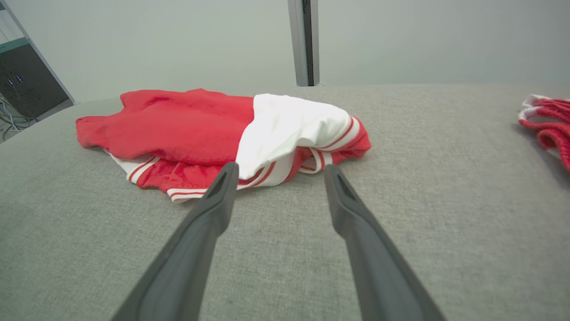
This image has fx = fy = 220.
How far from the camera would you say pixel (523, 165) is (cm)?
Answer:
About 17 centimeters.
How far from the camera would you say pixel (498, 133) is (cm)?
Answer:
About 21 centimeters.
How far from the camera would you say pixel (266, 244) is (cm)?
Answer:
About 15 centimeters.
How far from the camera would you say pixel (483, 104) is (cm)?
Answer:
About 25 centimeters.
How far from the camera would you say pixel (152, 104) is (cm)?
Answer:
About 31 centimeters.
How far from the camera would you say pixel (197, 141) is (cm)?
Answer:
About 21 centimeters.
